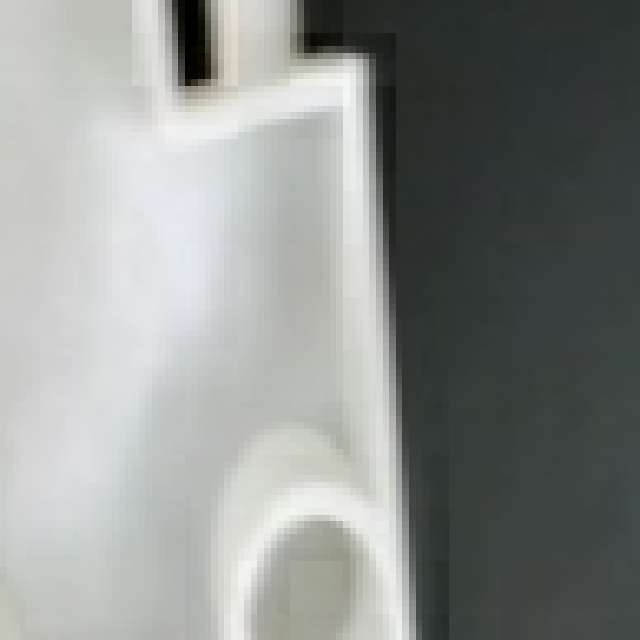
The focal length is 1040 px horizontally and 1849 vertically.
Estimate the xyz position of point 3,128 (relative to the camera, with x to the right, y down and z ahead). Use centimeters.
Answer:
(-5.7, -1.9, 18.7)

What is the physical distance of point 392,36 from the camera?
0.666 feet

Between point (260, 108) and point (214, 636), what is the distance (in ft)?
0.207

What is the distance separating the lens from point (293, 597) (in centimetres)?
20.1

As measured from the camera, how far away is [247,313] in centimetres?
19.9

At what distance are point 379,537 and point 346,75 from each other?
4.5cm

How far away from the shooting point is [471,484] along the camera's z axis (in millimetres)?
214

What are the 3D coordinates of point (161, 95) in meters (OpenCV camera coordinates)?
(-0.025, -0.020, 0.168)

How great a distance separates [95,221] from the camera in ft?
0.630

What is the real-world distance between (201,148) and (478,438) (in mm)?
66

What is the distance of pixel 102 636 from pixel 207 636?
0.80 inches

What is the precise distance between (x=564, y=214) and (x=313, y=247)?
5.3cm

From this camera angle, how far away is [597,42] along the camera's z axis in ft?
0.694

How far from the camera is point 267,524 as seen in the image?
17.4cm

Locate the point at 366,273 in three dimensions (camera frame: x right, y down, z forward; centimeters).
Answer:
(0.8, -0.4, 17.8)

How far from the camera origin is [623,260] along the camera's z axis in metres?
0.217

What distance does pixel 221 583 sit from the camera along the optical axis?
0.620 ft
